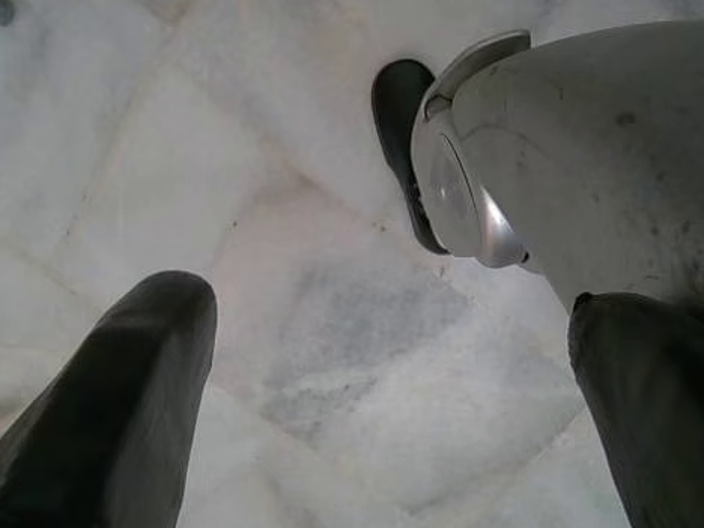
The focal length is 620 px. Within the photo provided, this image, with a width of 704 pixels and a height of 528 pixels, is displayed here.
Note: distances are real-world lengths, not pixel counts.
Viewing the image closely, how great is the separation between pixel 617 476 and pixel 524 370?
599 mm

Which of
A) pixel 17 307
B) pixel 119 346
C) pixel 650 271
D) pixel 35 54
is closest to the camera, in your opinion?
pixel 119 346

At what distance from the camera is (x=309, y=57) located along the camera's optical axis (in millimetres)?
581

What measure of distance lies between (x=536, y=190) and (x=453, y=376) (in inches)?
20.44

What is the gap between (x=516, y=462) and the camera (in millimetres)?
687

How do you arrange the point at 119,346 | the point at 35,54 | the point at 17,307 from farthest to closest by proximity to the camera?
the point at 17,307
the point at 35,54
the point at 119,346

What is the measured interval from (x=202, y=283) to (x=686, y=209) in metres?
0.08

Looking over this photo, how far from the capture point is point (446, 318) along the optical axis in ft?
2.14

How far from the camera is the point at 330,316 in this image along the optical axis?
649mm

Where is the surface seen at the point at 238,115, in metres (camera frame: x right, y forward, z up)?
(-0.112, 0.596, 0.147)

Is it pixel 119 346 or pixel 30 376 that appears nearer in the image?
pixel 119 346

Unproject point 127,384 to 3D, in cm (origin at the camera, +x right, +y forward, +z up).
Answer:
(-2.4, 6.6, -1.3)

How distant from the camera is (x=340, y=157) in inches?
23.87

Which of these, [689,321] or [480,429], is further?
[480,429]

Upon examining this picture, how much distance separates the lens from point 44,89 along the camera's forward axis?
59.2 cm

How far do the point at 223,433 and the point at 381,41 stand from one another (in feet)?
1.47

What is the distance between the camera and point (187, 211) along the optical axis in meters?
0.62

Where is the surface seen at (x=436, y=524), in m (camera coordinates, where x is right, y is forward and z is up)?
(0.096, 0.709, -0.296)

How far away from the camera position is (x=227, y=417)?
67.7cm

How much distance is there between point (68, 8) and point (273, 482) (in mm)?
539

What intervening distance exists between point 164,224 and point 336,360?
23.0 centimetres

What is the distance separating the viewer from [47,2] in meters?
0.57

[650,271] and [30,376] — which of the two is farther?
[30,376]
